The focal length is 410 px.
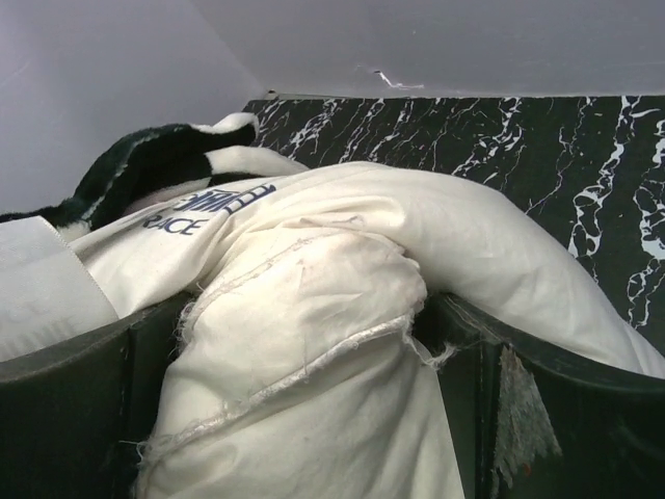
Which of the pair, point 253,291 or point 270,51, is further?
point 270,51

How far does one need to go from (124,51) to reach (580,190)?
0.751 meters

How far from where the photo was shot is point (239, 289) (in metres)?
0.118

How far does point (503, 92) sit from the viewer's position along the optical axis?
0.517 m

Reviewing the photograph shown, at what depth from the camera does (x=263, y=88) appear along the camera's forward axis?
897 millimetres

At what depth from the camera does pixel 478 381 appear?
98 millimetres

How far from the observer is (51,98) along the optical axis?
668 mm

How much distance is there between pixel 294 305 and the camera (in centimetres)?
11.0

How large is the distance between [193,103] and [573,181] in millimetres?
704

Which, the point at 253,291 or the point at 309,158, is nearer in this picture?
the point at 253,291

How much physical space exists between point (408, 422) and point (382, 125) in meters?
0.546

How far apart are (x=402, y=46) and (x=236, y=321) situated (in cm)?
55.5

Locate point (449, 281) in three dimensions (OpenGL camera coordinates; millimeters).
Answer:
(39, -9, -136)

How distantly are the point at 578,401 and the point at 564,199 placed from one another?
1.299 ft

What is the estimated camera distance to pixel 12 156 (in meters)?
0.658

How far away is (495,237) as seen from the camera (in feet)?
0.434

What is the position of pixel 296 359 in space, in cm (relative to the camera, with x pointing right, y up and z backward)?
(-1.0, -2.8, -10.7)

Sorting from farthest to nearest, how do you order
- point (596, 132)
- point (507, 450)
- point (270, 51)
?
point (270, 51) > point (596, 132) > point (507, 450)

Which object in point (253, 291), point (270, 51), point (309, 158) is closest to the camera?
point (253, 291)

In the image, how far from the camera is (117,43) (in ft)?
2.314

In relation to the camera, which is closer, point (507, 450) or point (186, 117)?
point (507, 450)

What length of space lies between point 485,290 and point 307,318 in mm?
61

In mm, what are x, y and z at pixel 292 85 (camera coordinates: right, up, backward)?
(-82, 336, -817)
